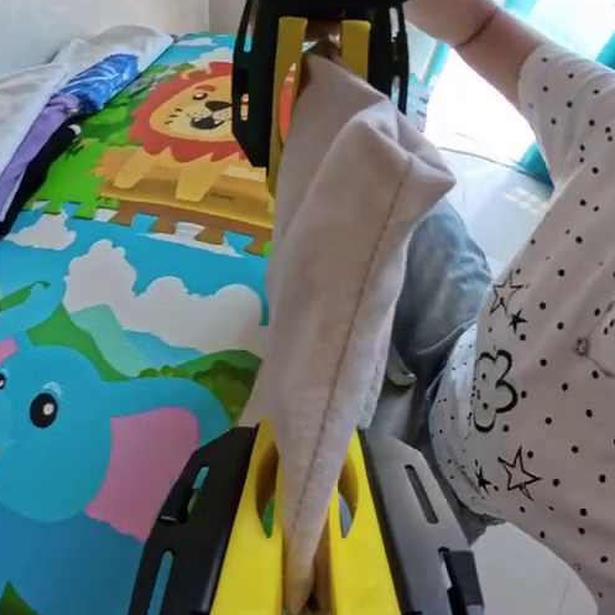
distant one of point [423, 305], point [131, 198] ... Point [423, 305]
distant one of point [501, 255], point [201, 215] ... Point [501, 255]
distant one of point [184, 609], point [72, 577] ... Point [72, 577]
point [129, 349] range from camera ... 18 inches
